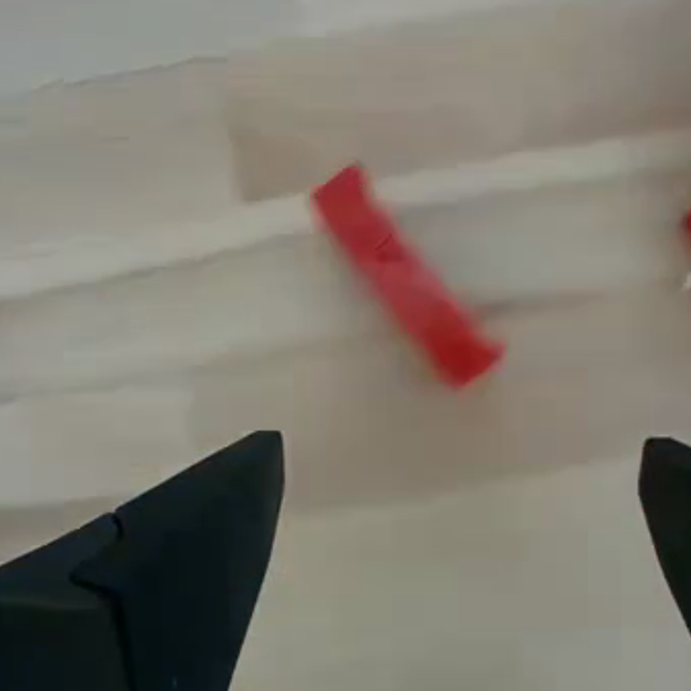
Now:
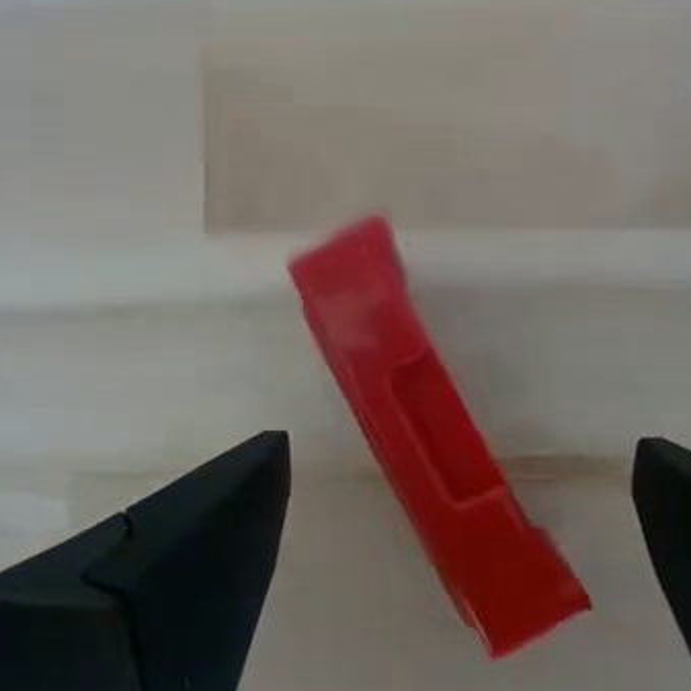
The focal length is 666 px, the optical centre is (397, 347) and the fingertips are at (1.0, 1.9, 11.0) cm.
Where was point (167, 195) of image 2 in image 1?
[211, 180]
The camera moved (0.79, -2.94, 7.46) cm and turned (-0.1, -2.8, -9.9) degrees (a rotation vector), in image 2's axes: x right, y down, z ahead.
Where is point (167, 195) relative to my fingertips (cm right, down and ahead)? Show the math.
Same point in image 1: (211, 180)
Lens distortion: small
Without the rotation = (211, 180) rotated by (0.1, 2.8, 9.9) degrees = (276, 154)
Parallax in x = 276 - 167 = 109 px
Pixels from centre = 276 - 397 = -121 px
Depth = (focal length * move right - pixels from centre * move ahead) / parallax = (666 * 0.79 - (-121) * 7.46) / 109 = (526.14 - (-902.66)) / 109 = 1428.8 / 109 = 13.1 cm
Right of the camera = (x - centre x) * depth / focal length = (167 - 397) * 13.1 / 666 = -4.5 cm
Down from the camera = (y - centre y) * depth / focal length = (195 - 347) * 13.1 / 666 = -3.0 cm
From the fingertips = (right, down, depth) - fingertips = (-4.5, -3.0, 13.1) - (1.0, 1.9, 11.0) = (-5.5, -4.9, 2.1) cm
Between the fingers? no
